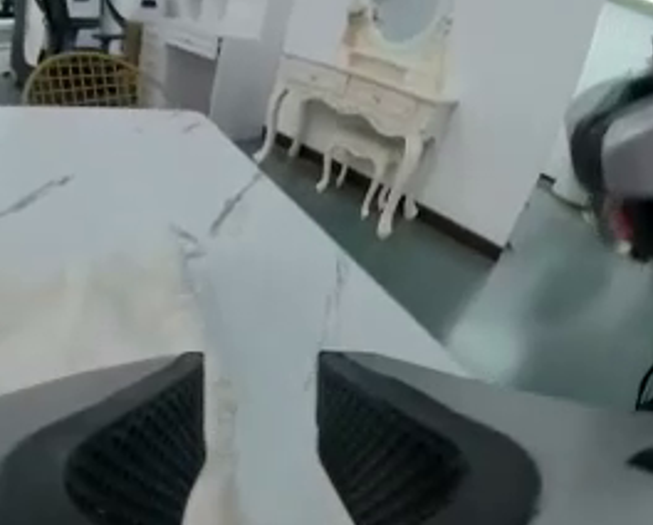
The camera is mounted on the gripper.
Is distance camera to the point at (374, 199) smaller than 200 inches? Yes.
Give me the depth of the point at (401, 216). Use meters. 2.409 meters.
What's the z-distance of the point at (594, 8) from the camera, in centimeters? 150.3 centimeters.
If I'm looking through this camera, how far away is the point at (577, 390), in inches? 61.4 inches.
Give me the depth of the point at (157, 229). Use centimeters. 33.0 centimeters.
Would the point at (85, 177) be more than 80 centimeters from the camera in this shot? No.
